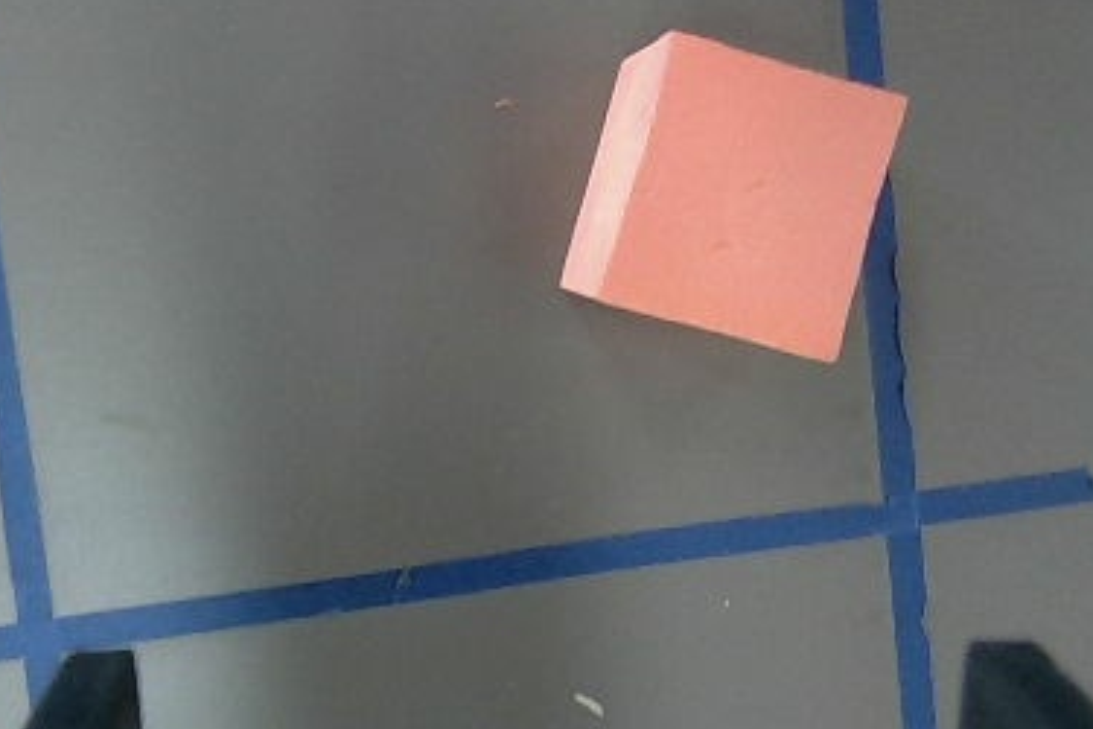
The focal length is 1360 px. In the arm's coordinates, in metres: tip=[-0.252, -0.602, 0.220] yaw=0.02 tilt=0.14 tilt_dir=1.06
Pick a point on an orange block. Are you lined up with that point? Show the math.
Orange block: at (738, 164)
Spot straight below the gripper: (454, 426)
Gap right in the picture: about 0.062 m
Gap up in the picture: about 0.067 m
Picture right, in the arm's axes = (cos(yaw), sin(yaw)) = (cos(0.02), sin(0.02)) = (1.000, 0.020)
Picture up, in the arm's axes = (-sin(yaw), cos(yaw)) = (-0.020, 1.000)
Move = gap right * picture right + gap up * picture up = 0.062 * (1.000, 0.020) + 0.067 * (-0.020, 1.000) = (0.061, 0.068) m
Target = tip + move = (-0.252, -0.602) + (0.061, 0.068) = (-0.191, -0.534) m
Length of the move = sqrt(0.061^2 + 0.068^2) = 0.091 m
Lined up (within 0.02 m)? 0.091 >= 0.02, so no
